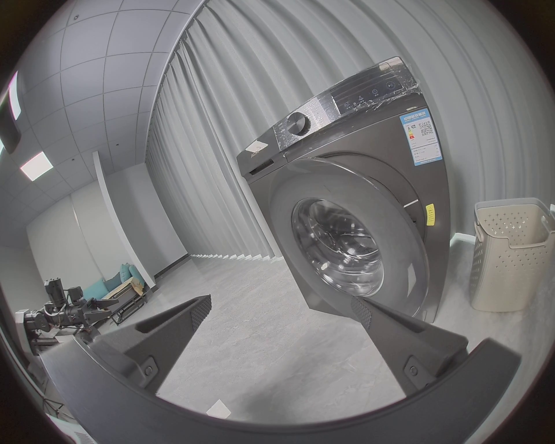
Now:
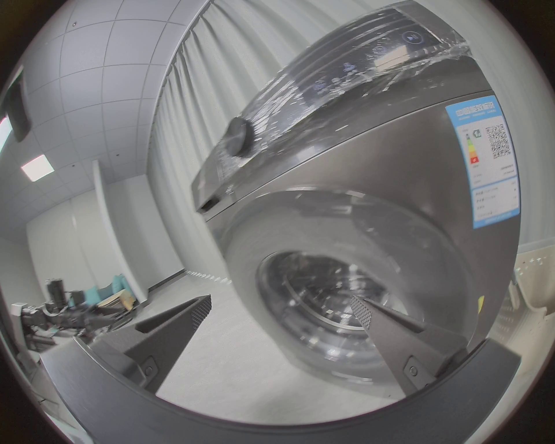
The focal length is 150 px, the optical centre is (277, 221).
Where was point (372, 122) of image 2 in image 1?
[367, 123]
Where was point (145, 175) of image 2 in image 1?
[144, 163]
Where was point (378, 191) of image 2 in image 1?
[370, 151]
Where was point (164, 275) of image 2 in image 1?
[169, 260]
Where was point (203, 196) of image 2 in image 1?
[255, 162]
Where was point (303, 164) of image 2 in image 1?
[336, 140]
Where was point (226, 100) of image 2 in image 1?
[240, 89]
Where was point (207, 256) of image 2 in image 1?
[216, 236]
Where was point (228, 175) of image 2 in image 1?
[286, 145]
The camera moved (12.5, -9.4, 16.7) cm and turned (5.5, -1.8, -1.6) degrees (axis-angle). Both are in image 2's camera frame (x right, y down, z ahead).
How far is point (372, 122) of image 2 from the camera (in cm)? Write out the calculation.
In image 1: (367, 123)
Lens distortion: too large to triangulate
Depth ≈ 10.3 cm
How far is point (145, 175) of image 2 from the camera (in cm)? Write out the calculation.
In image 1: (144, 163)
Lens distortion: too large to triangulate
Depth ≈ 309.5 cm
